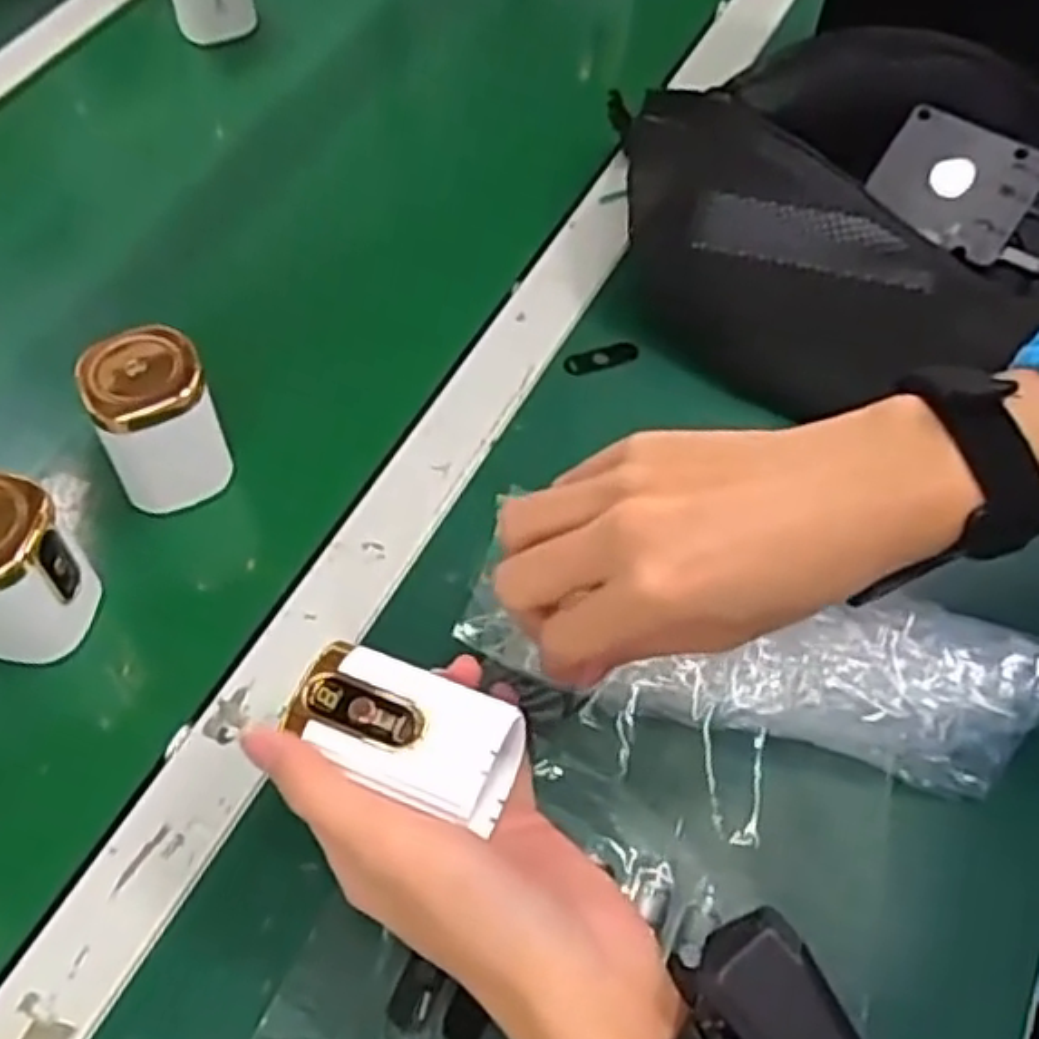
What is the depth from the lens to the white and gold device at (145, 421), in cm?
49.6
